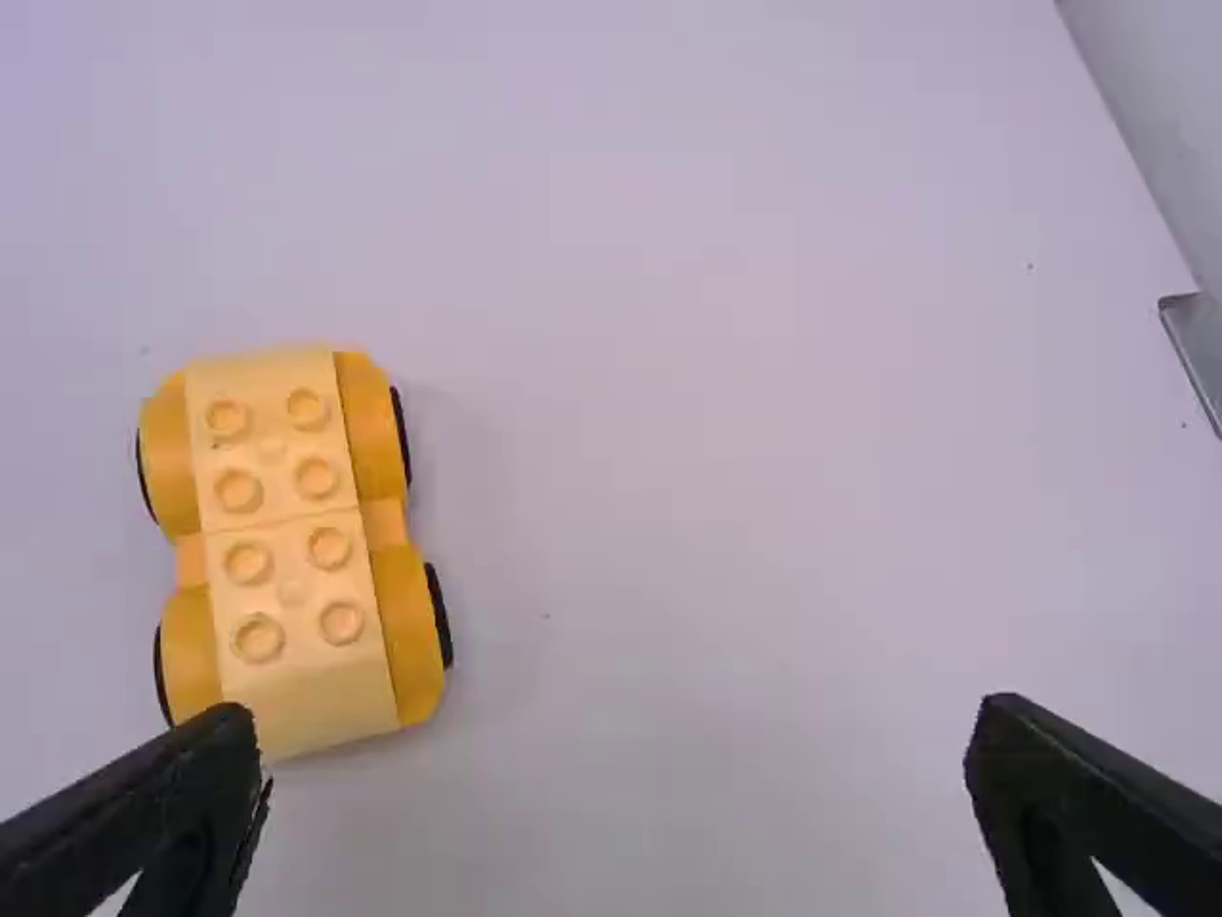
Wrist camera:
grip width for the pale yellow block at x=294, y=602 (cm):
3.1
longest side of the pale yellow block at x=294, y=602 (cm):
4.9
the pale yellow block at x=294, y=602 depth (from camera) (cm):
15.4
